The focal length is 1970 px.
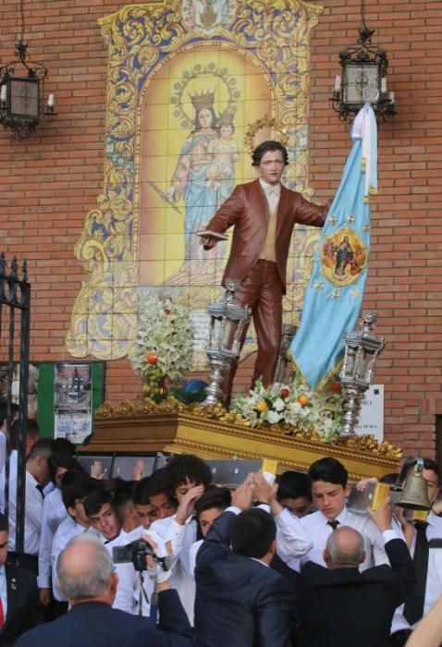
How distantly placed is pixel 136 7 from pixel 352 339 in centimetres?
576

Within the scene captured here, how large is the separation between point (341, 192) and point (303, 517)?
4.20 metres

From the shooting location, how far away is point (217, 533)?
329 inches

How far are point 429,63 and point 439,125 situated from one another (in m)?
0.57

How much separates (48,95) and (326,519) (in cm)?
844

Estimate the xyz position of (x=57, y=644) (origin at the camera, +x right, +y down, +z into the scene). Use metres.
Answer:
(-0.53, 1.05, 6.42)

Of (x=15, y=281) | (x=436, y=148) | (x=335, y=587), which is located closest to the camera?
(x=335, y=587)

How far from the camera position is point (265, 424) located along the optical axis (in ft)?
42.9

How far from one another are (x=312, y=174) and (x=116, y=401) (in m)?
2.64

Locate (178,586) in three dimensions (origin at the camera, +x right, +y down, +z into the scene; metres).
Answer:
(-0.20, 1.24, 9.29)

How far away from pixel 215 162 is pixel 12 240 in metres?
1.99

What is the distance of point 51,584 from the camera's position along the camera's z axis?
39.9 ft

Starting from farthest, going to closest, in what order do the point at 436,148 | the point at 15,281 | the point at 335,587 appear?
1. the point at 436,148
2. the point at 15,281
3. the point at 335,587

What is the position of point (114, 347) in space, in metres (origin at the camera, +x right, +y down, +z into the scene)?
(-0.95, 0.22, 17.57)

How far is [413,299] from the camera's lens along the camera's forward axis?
16905mm

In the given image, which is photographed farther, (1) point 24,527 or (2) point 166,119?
(2) point 166,119

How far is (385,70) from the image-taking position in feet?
55.7

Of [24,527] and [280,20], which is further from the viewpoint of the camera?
[280,20]

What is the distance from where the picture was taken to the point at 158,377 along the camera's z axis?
13.7 meters

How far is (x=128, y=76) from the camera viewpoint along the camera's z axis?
1812cm

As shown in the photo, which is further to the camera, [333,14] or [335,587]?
[333,14]

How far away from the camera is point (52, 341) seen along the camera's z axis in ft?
57.9

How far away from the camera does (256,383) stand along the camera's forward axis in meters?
13.5
